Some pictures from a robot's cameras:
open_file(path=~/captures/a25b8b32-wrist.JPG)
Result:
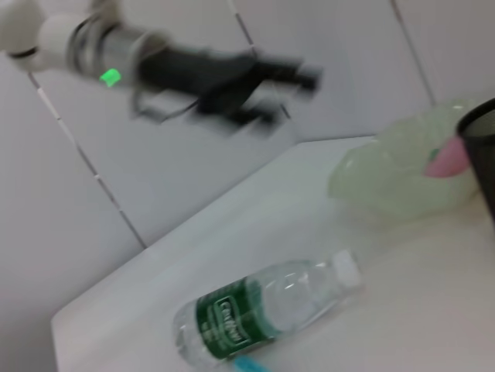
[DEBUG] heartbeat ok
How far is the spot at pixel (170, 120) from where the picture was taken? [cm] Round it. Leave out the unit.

93

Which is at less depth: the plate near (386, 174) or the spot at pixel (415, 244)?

spot at pixel (415, 244)

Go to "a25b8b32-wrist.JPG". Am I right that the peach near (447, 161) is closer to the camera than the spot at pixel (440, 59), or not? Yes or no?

Yes.

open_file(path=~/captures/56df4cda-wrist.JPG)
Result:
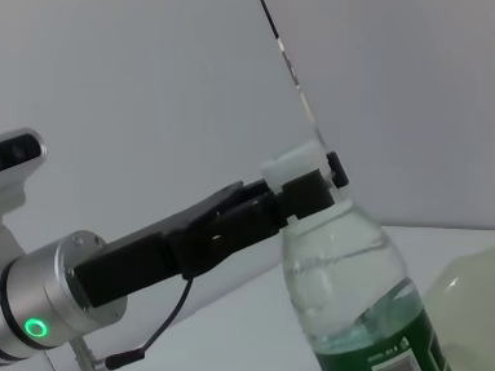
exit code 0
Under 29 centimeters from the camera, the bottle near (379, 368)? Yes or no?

No.

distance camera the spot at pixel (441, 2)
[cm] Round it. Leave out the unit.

68

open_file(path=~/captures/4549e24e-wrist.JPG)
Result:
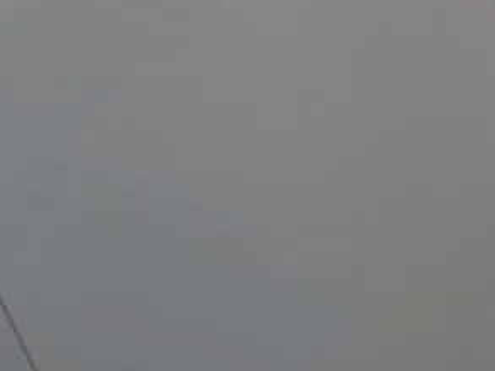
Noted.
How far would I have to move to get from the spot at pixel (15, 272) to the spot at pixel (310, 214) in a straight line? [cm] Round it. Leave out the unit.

25

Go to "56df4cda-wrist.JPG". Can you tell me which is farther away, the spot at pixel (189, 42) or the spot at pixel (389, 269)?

spot at pixel (189, 42)

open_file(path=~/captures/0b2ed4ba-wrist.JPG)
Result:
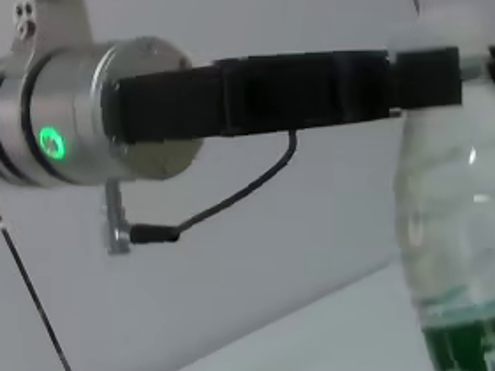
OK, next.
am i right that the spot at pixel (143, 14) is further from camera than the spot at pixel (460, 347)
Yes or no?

Yes.

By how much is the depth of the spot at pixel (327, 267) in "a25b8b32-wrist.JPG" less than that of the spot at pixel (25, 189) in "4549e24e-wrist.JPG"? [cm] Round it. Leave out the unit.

24

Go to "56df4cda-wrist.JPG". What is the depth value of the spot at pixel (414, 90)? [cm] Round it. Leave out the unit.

77

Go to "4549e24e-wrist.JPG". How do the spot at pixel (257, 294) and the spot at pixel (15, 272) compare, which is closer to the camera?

spot at pixel (257, 294)

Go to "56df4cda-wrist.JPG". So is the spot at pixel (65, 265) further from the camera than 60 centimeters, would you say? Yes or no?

No.

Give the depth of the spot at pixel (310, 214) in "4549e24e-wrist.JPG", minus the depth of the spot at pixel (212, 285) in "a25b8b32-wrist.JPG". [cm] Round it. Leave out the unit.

-9

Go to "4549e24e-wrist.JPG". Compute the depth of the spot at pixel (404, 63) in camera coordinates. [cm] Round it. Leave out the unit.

48

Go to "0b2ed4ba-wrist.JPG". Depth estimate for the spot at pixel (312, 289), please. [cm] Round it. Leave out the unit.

94

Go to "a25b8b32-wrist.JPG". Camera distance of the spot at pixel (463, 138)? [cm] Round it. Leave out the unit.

35

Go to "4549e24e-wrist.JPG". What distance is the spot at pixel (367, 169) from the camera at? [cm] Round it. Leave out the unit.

50

